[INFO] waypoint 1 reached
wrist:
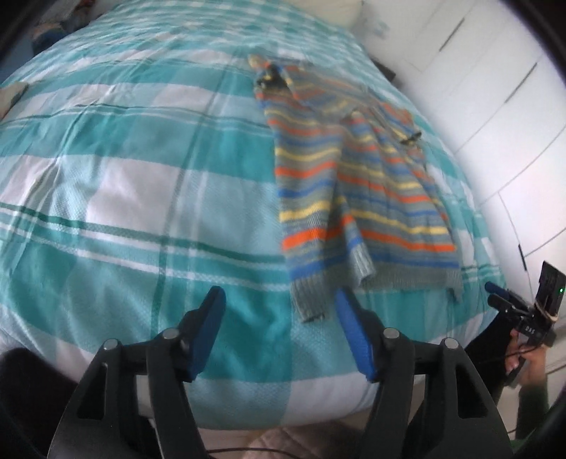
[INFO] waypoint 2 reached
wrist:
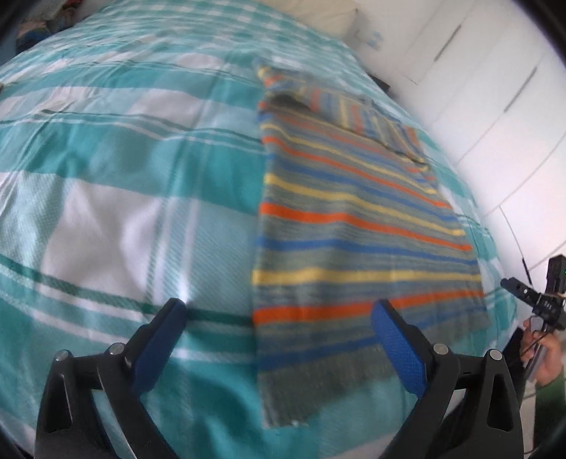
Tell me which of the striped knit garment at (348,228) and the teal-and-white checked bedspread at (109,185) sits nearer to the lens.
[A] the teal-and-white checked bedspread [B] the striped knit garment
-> A
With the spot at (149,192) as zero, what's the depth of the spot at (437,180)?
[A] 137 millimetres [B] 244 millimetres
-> B
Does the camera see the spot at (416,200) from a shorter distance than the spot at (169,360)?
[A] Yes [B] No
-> B
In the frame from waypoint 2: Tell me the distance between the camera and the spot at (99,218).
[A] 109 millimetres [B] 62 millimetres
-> A
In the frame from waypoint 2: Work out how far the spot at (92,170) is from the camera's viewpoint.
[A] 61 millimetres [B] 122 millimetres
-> B
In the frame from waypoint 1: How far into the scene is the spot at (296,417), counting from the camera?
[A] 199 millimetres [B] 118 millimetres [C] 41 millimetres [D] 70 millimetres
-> B
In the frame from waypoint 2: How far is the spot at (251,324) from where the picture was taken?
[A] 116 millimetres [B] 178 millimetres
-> A
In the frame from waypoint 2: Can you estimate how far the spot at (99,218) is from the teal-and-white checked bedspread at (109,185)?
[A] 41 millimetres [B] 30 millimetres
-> B
